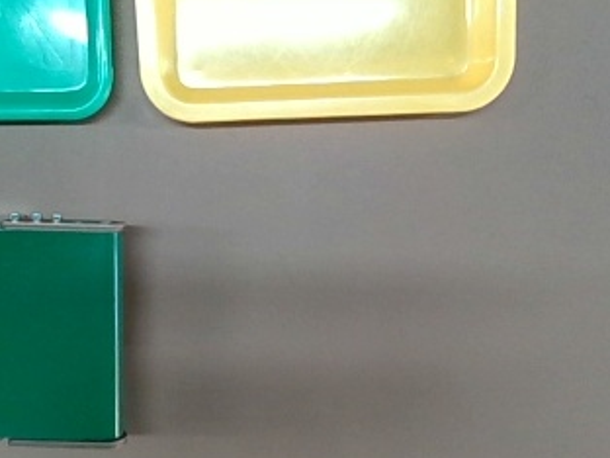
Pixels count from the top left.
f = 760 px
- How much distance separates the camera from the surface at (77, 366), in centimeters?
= 51.6
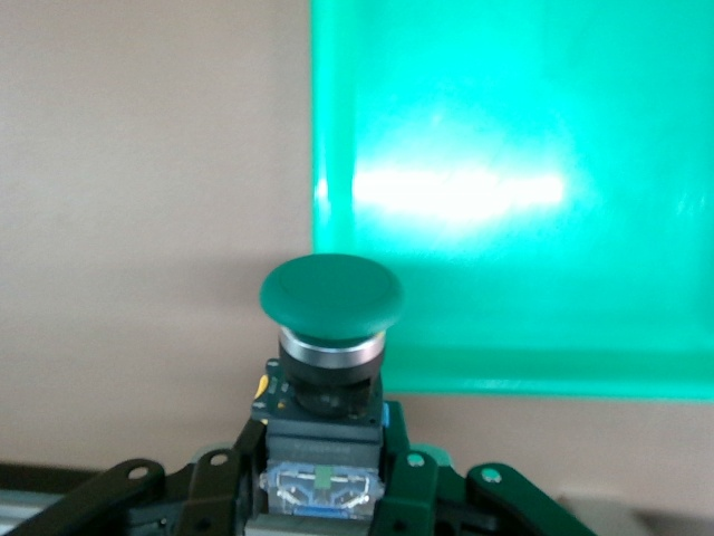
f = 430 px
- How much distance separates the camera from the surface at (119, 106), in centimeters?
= 26.1
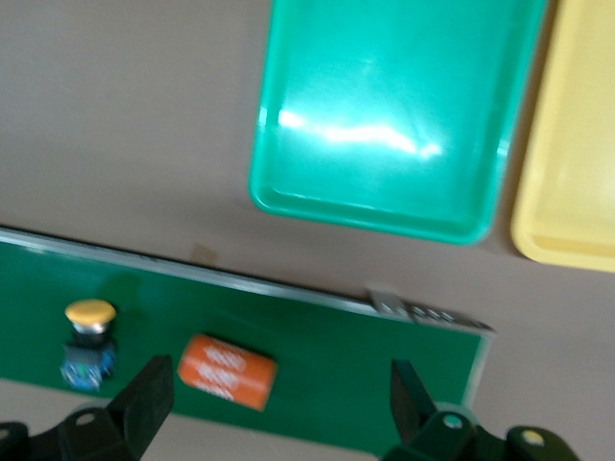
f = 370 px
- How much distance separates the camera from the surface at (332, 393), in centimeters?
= 36.9
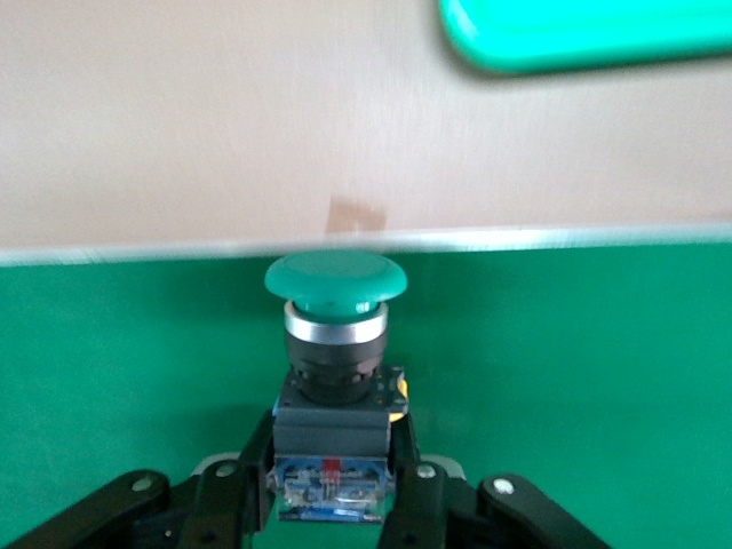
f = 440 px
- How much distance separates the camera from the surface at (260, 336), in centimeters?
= 16.8
